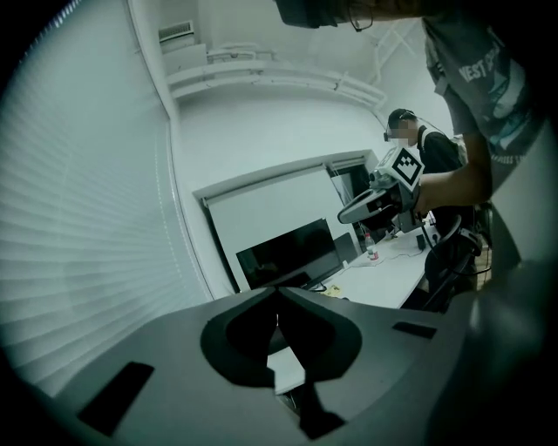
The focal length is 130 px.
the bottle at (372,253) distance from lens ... 81.1 cm
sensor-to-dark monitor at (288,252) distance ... 76.7 cm
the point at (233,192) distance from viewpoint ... 109.3 cm
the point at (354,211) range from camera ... 22.1 cm
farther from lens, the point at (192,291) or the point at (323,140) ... The point at (323,140)
